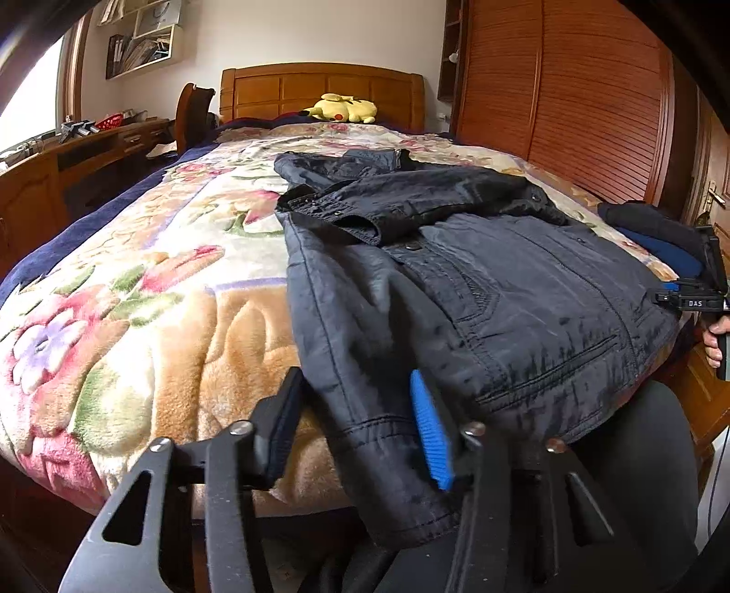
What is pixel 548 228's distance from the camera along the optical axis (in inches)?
12.68

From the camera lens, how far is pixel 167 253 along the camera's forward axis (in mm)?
232

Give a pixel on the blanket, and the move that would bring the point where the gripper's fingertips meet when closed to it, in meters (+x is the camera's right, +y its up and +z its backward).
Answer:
(150, 292), offset (-0.159, 0.047, -0.046)

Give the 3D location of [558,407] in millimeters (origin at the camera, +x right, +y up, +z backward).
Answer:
(107, -52, -116)

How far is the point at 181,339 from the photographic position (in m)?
0.137

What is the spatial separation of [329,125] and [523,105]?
107.9 centimetres

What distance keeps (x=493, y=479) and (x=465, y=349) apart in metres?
0.089

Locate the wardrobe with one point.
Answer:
[570, 91]

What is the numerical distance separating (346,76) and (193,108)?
1.105m

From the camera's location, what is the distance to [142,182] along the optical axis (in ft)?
1.742

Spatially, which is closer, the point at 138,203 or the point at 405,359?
the point at 405,359

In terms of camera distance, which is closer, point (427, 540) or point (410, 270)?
point (427, 540)

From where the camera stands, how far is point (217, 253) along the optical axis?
0.231 m

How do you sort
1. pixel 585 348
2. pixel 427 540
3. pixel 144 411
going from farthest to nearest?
pixel 585 348, pixel 144 411, pixel 427 540

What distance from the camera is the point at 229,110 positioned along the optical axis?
4.516ft

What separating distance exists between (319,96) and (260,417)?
2.022 m

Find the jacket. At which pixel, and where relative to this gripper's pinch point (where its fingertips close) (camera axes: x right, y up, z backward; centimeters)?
(502, 292), offset (9.9, 4.6, -4.5)

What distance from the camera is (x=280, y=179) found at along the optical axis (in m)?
0.469

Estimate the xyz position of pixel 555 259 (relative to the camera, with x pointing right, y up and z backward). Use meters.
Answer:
(0.202, 0.050, -0.234)

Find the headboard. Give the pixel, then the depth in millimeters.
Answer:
(320, 89), 1459 millimeters

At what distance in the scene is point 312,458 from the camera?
0.105 metres
